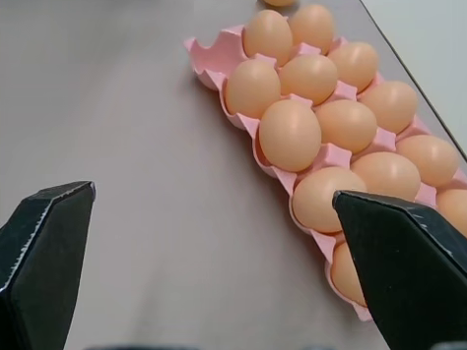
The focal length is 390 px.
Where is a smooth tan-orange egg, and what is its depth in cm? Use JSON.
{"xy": [433, 154], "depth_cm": 26.0}
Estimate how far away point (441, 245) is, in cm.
6.6
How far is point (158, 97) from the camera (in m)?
0.298
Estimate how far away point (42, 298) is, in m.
0.066
